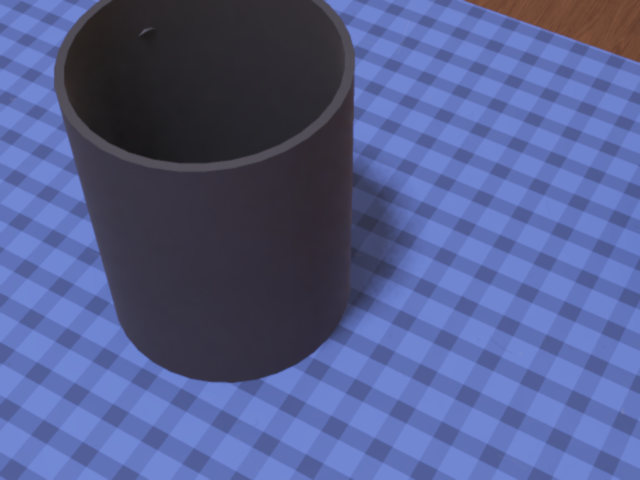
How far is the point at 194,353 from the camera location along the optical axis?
37.8 cm

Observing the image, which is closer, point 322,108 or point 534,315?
point 322,108

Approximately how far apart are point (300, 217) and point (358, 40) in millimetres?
192

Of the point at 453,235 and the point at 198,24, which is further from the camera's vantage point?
the point at 453,235

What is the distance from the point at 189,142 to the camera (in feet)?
1.367

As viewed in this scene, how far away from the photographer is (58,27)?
0.513 meters

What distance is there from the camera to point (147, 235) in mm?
331

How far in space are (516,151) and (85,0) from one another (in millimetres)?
221

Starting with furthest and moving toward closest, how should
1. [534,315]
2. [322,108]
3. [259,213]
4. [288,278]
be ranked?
[534,315]
[322,108]
[288,278]
[259,213]

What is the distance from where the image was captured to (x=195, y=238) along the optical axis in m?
0.326

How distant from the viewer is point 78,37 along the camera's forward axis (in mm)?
341

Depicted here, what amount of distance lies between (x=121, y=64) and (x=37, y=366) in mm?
115

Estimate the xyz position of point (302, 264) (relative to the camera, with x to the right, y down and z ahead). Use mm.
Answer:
(-6, 8, 353)

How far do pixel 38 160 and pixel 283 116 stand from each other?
0.121 m

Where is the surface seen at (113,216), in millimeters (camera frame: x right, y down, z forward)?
(-63, -7, 334)

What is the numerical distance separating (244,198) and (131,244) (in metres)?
0.047

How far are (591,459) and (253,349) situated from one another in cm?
12.1

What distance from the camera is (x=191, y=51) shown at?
0.383 metres

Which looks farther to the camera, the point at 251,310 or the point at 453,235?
the point at 453,235

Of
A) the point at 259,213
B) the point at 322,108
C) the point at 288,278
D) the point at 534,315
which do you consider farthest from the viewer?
the point at 534,315

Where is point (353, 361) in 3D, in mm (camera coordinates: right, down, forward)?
(12, 44, 396)

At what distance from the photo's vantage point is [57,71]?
1.078ft

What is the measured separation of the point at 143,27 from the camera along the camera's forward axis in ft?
1.201
